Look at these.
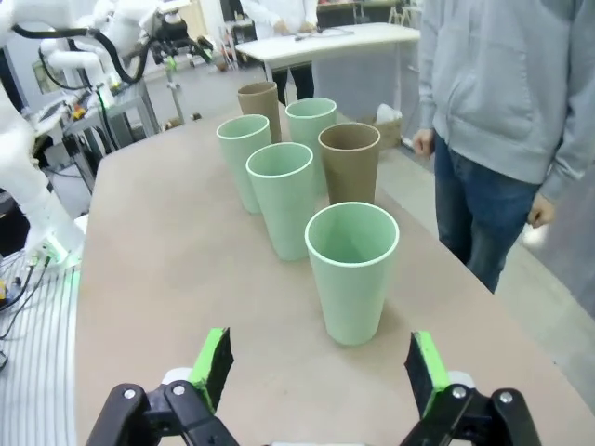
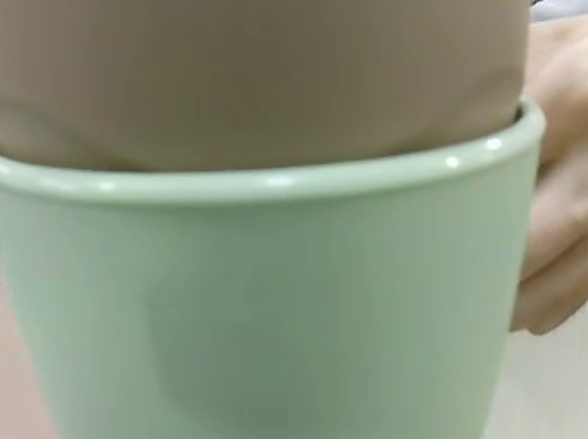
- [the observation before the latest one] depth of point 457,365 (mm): 347
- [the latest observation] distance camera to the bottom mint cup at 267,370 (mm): 68
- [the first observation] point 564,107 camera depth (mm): 454
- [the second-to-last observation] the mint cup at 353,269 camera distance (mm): 279
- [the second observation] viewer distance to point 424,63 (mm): 62
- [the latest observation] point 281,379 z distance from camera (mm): 69
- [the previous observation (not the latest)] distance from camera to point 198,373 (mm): 100
